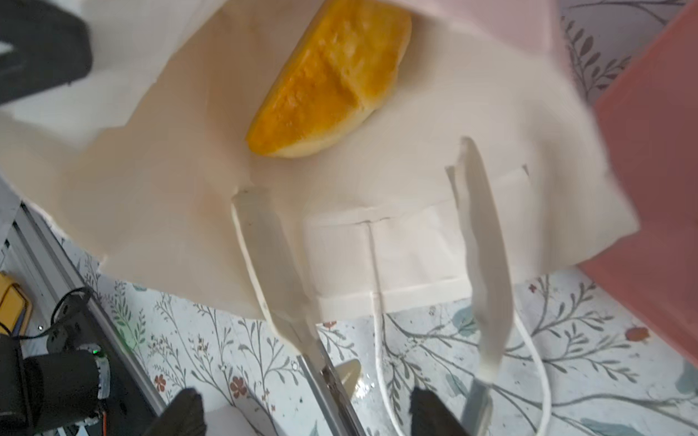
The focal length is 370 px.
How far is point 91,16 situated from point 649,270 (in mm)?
251

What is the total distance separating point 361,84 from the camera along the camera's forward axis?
179 millimetres

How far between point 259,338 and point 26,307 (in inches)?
14.74

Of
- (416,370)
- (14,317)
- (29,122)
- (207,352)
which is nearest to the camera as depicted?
(29,122)

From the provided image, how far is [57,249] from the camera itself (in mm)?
442

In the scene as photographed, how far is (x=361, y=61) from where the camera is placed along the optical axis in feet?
0.579

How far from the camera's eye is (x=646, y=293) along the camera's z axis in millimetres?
201

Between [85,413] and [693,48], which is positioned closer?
[693,48]

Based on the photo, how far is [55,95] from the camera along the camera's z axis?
0.345 ft

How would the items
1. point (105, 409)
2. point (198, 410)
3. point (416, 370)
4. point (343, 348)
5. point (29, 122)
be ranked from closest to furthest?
point (198, 410), point (29, 122), point (416, 370), point (343, 348), point (105, 409)

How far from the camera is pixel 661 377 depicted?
198 millimetres

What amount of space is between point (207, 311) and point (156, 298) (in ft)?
0.234

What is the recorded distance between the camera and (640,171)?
208 millimetres

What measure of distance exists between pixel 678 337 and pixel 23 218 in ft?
2.277

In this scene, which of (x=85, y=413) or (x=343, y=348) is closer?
(x=343, y=348)

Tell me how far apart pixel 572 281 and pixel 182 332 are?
0.987 ft

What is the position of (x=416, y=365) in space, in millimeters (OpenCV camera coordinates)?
(40, 85, 244)

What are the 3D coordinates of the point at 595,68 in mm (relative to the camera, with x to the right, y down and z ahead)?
(138, -80, 225)

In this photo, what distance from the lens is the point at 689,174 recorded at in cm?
20.0

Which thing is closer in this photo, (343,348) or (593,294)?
(593,294)

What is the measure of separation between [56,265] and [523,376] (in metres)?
0.513

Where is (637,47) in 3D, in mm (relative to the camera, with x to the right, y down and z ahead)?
(155, -88, 218)

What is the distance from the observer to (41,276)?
0.449 m
